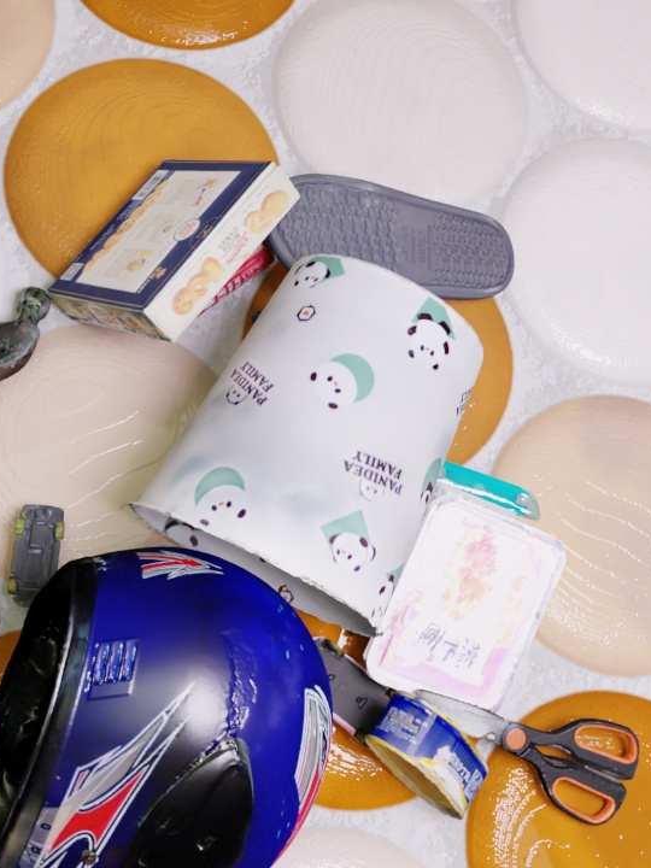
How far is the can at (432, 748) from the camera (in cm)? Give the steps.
Opposite edges: (379, 718), (477, 791)
Real span ≈ 10.2 cm
Span in pixels = √((477 - 379)² + (791 - 718)²) = 122 px
Focal length ≈ 1110 px
Depth = focal length · real span / span in pixels = 1110 · 10.2 / 122 = 92.8 cm
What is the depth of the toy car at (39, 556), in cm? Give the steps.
Opposite edges: (40, 504), (24, 606)
Real span ≈ 9.0 cm
Span in pixels = √((40 - 24)² + (606 - 504)²) = 103 px
Depth = focal length · real span / span in pixels = 1110 · 9.0 / 103 = 97.0 cm
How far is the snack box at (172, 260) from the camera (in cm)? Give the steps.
Opposite edges: (258, 162), (107, 327)
Real span ≈ 20.1 cm
Span in pixels = √((258 - 107)² + (327 - 162)²) = 224 px
Depth = focal length · real span / span in pixels = 1110 · 20.1 / 224 = 99.6 cm
